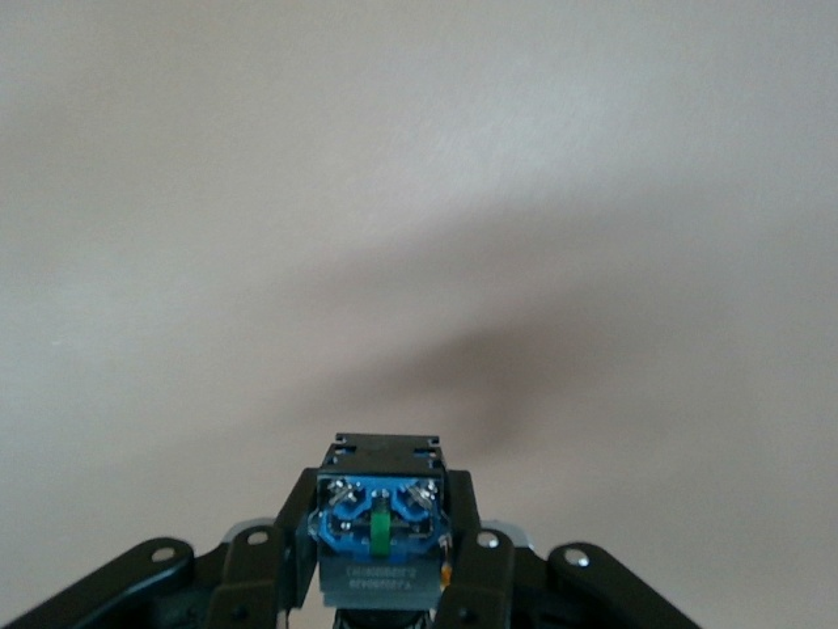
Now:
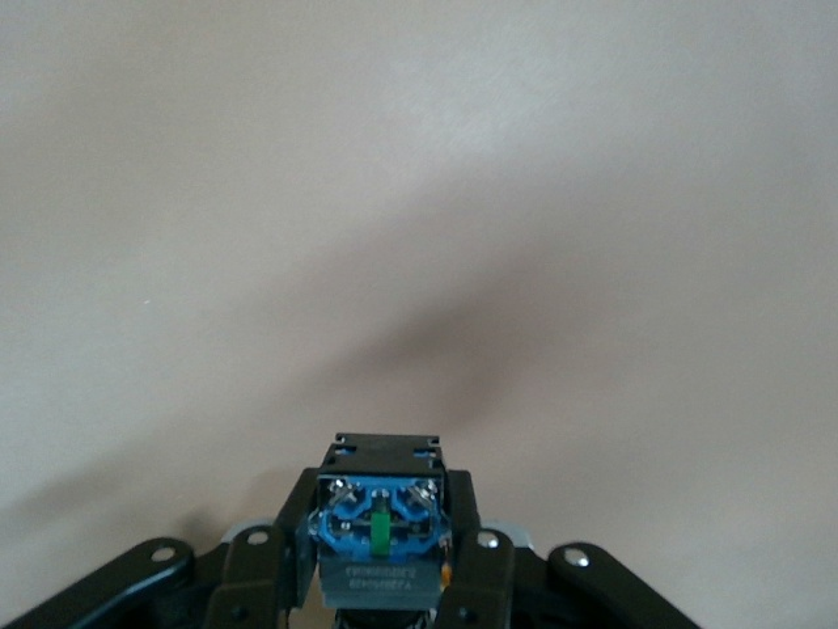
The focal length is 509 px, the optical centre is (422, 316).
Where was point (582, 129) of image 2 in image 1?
[502, 259]
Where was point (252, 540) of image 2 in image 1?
on the gripper
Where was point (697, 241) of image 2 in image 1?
[606, 392]
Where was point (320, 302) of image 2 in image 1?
[220, 378]
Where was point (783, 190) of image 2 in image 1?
[701, 358]
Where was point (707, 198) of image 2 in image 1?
[622, 352]
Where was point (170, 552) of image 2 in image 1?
on the gripper
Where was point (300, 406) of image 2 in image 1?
[189, 475]
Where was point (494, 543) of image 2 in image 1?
on the gripper
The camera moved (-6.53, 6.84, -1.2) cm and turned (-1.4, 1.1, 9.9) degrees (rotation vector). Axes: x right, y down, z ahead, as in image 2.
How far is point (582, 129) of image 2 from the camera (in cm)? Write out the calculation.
Same point in image 1: (502, 259)
Lens distortion: small
Without the rotation = (502, 259) rotated by (1.4, -1.1, -9.9) degrees = (480, 235)
Disparity in y = 235 - 129 = 106 px
Pixels from centre = 235 - 316 = -81 px
Depth = (focal length * move down - pixels from centre * move ahead) / disparity = (509 * 6.84 - (-81) * (-1.2)) / 106 = (3481.56 - 97.2) / 106 = 3384.36 / 106 = 31.9 cm
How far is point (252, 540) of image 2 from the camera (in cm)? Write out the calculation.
Same point in image 1: it moves with the camera, so can't triangulate
Estimated depth: about 11.5 cm
